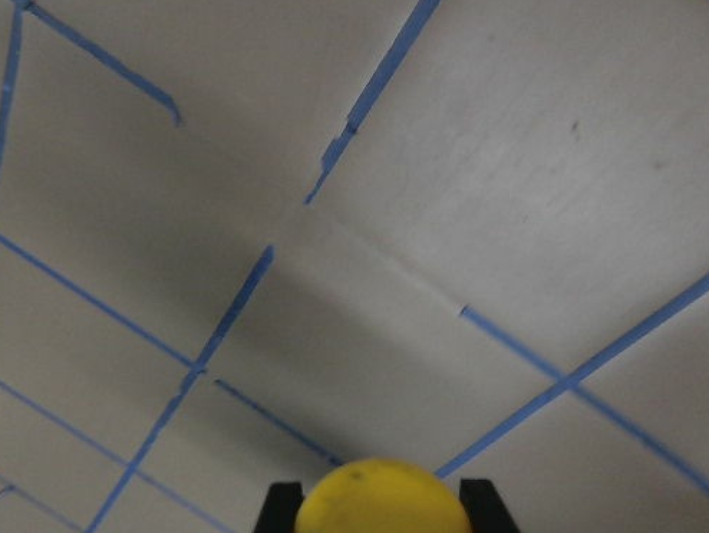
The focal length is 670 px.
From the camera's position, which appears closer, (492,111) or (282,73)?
(492,111)

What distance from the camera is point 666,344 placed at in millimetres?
462

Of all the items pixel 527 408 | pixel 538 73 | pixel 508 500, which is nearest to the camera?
pixel 538 73

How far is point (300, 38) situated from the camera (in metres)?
0.412

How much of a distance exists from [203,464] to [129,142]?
39.4cm

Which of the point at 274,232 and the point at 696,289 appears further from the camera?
the point at 274,232

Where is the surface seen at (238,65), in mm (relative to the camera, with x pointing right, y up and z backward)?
(-76, 131, -436)

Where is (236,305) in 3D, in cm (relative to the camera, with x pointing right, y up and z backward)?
(-10.2, -3.3, -57.1)

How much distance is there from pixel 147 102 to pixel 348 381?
11.12 inches

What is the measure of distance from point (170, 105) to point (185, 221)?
99 mm

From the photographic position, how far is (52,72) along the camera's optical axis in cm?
48.5

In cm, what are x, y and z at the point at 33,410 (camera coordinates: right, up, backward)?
(-38.6, -17.3, -78.7)

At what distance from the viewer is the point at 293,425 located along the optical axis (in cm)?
64.5

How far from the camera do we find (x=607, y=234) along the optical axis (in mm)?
428

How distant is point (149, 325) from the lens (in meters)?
0.623

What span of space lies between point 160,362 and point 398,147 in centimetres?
35.3

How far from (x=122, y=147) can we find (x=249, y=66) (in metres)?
0.135

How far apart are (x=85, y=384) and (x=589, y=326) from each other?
526 millimetres

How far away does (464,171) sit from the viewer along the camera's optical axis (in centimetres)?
43.3

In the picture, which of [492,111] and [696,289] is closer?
[492,111]

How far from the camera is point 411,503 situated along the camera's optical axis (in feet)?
0.467

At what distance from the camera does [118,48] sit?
456 millimetres

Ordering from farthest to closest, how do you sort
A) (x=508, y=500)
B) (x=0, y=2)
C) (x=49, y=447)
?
(x=49, y=447)
(x=508, y=500)
(x=0, y=2)
